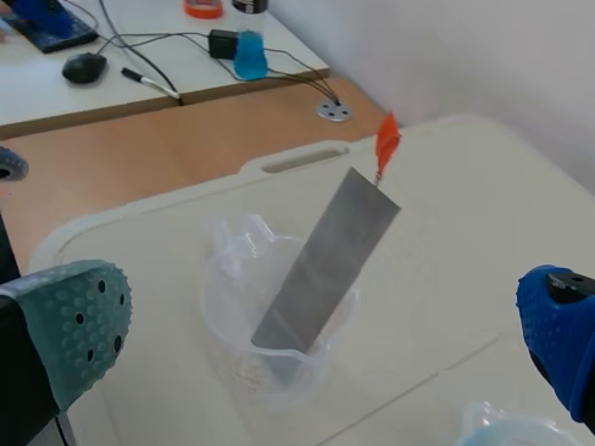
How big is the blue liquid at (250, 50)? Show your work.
True size: about 8.8 cm
Endpoints: (250, 32), (250, 79)
Size in the image = 79 - 32 = 47 px
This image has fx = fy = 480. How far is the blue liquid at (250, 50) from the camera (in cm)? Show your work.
Distance = focal length * true size / size in the image = 480 * 8.8 / 47 = 89.9 cm
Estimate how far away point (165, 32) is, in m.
1.029
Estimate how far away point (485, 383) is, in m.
0.368
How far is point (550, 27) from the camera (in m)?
0.648
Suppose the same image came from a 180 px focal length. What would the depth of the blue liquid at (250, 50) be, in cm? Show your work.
Distance = focal length * true size / size in the image = 180 * 8.8 / 47 = 33.7 cm
